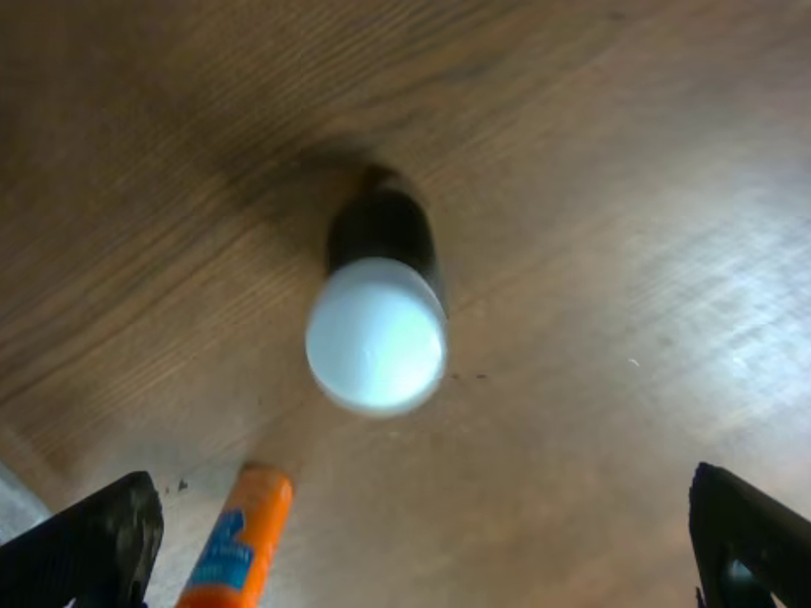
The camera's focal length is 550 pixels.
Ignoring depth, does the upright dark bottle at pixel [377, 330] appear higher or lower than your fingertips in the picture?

Higher.

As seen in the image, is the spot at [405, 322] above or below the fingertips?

Above.

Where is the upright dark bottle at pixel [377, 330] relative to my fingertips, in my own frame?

Left 0.5 centimetres / up 1.9 centimetres / forward 2.8 centimetres.

